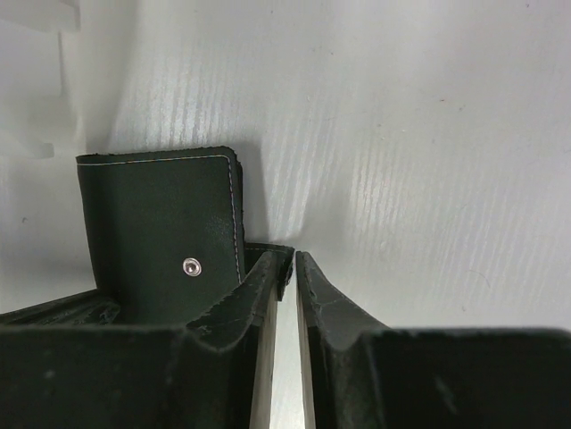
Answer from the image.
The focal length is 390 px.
Answer this for the image: point (x=134, y=333) closer to the camera than point (x=393, y=197)? Yes or no?
Yes
How far does point (x=537, y=228) lie from the point of view of this shot? Tell me briefly.
The camera sees point (x=537, y=228) at a depth of 176 mm.
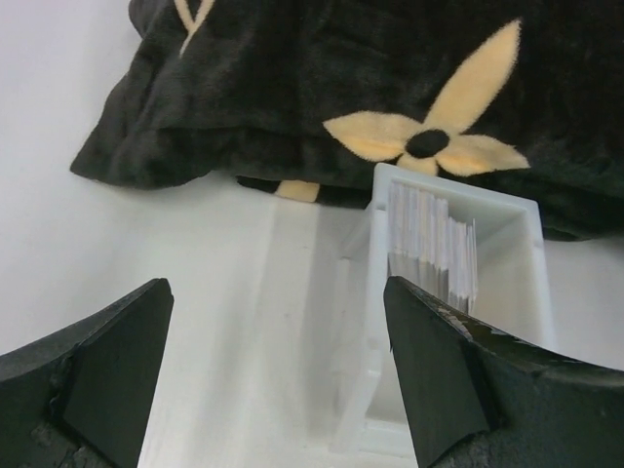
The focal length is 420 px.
Answer this for the image: point (x=297, y=214) closer to the camera than point (x=97, y=377)? Yes or no?
No
How far does point (x=485, y=119) lie from the point of view of this shot? Tell me briefly.
The camera sees point (x=485, y=119) at a depth of 281 mm.
